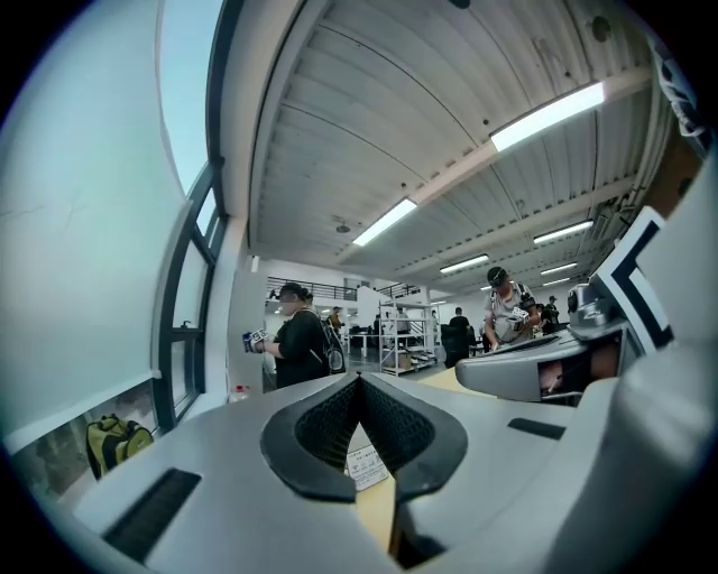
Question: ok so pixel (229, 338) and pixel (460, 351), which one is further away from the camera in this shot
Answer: pixel (460, 351)

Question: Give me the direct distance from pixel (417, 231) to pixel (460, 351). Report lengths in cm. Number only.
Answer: 238

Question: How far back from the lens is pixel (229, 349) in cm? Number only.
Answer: 159

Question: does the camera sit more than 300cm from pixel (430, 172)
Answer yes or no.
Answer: no

